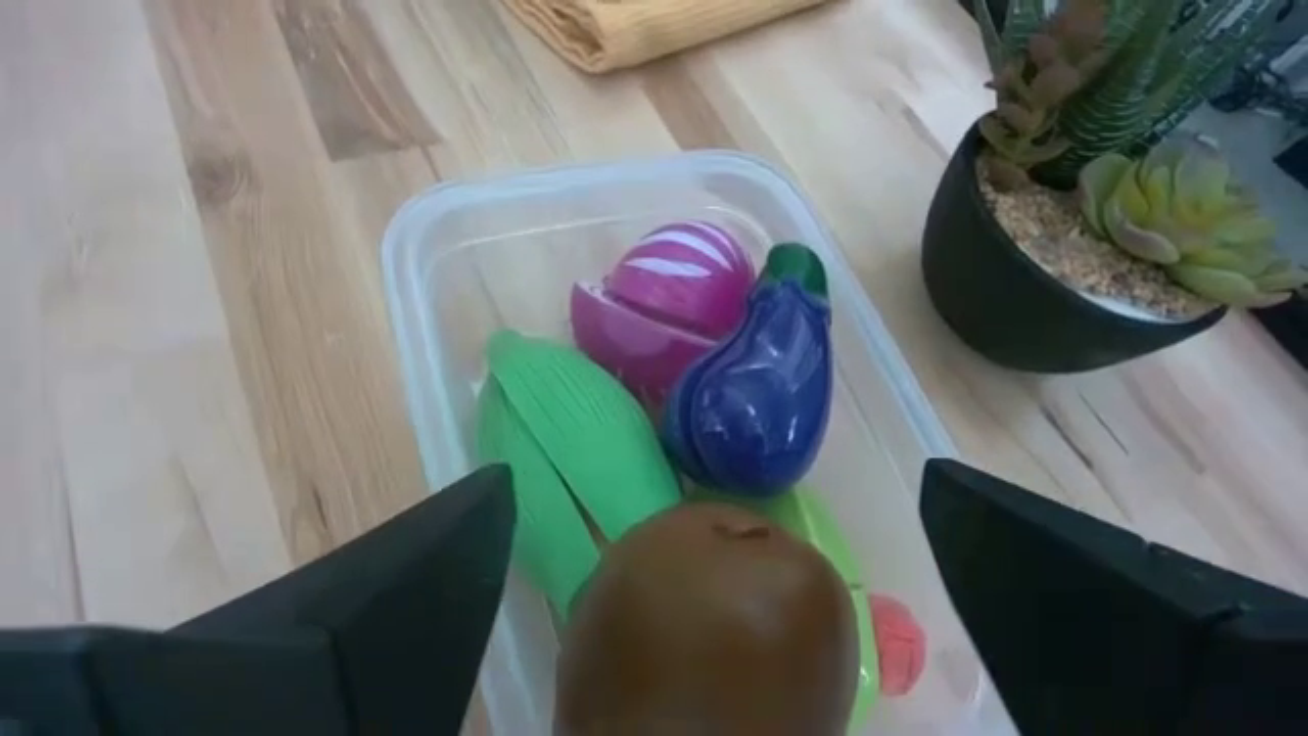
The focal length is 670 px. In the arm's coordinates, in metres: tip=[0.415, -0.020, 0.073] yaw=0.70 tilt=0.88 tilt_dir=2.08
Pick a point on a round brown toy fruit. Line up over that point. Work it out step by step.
Round brown toy fruit: at (704, 610)
Spot straight below the gripper: (711, 495)
Offset right in the picture ≈ -0.004 m
Offset up in the picture ≈ -0.020 m
Picture right, in the arm's axes = (cos(yaw), sin(yaw)) = (cos(0.70), sin(0.70)) = (0.765, 0.644)
Picture up, in the arm's axes = (-sin(yaw), cos(yaw)) = (-0.644, 0.765)
Move = offset right * picture right + offset up * picture up = -0.004 * (0.765, 0.644) + (-0.020) * (-0.644, 0.765) = (0.010, -0.018) m
Goal = tip + move = (0.415, -0.020) + (0.010, -0.018) = (0.425, -0.038) m
Distance to move = sqrt(0.010^2 + (-0.018)^2) = 0.021 m
Already lined up (within 0.02 m)? 0.021 >= 0.02, so no
